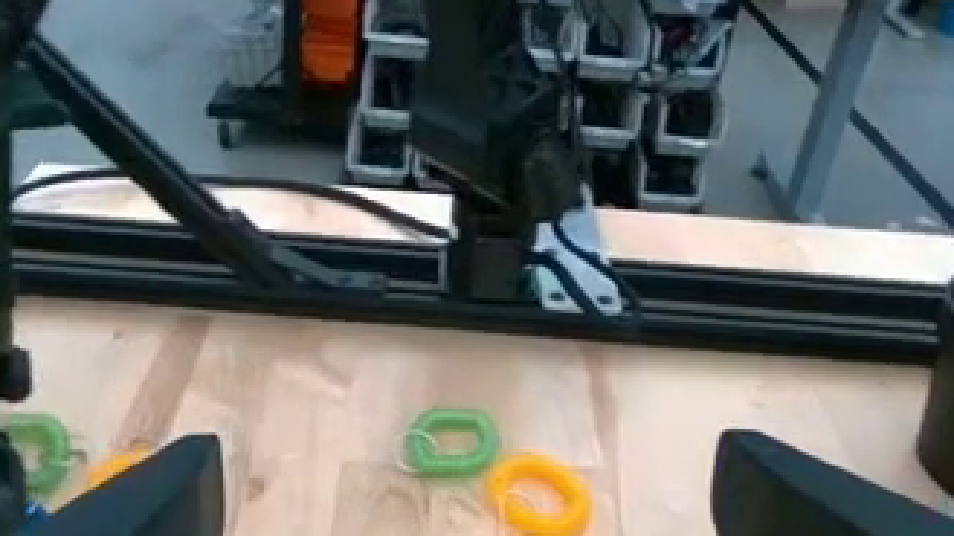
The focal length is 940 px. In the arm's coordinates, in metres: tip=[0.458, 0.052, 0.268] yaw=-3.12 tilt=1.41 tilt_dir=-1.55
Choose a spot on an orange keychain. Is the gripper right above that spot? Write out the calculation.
Orange keychain: pixel (520, 467)
Spot straight below the gripper: below the picture
Gap right in the picture ~ 0.072 m
Gap up in the picture ~ 0.297 m
Picture right, in the arm's axes = (cos(yaw), sin(yaw)) = (cos(-3.12), sin(-3.12)) = (-1.000, -0.022)
Picture up, in the arm's axes = (-sin(yaw), cos(yaw)) = (0.022, -1.000)
Move = gap right * picture right + gap up * picture up = 0.072 * (-1.000, -0.022) + 0.297 * (0.022, -1.000) = (-0.065, -0.299) m
Target = tip + move = (0.458, 0.052) + (-0.065, -0.299) = (0.393, -0.247) m
Distance to move = sqrt((-0.065)**2 + (-0.299)**2) = 0.306 m
Lined up (within 0.02 m)? 0.306 >= 0.02, so no
